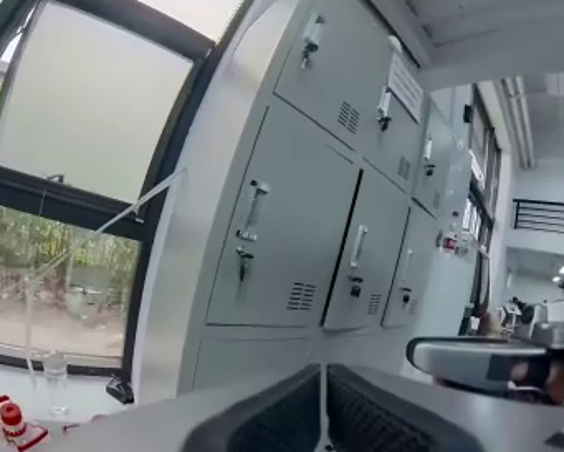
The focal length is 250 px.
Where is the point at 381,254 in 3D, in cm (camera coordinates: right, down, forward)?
(29.0, 8.2, 68.9)

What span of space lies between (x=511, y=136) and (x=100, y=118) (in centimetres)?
652.9

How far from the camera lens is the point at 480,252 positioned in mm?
2083

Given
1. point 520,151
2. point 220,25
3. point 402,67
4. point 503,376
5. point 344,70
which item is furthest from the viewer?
point 520,151

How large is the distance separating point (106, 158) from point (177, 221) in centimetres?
56.1

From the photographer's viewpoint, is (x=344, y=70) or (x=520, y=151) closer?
(x=344, y=70)

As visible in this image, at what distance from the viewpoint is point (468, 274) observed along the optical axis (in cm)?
109.8

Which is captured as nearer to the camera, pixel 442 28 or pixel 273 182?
pixel 273 182

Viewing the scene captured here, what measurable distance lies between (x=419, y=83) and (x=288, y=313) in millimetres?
898

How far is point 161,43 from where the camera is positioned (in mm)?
954

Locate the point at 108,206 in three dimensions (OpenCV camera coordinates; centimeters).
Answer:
(-66.8, -8.1, 88.4)

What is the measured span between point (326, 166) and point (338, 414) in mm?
519

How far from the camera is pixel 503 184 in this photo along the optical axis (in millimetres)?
4340

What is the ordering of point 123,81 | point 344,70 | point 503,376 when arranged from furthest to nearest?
point 123,81 > point 344,70 > point 503,376

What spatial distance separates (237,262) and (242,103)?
12.62 inches

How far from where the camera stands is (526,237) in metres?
4.051

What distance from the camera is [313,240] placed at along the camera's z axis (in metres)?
0.548

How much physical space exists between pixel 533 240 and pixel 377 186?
6228mm

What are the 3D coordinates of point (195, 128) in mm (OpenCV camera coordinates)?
(-323, -360, 891)

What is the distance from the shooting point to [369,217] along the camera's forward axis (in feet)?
2.107

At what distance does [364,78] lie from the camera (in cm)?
60.1

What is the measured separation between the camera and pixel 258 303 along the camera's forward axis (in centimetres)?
48.2

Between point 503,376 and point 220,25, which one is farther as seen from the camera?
point 220,25
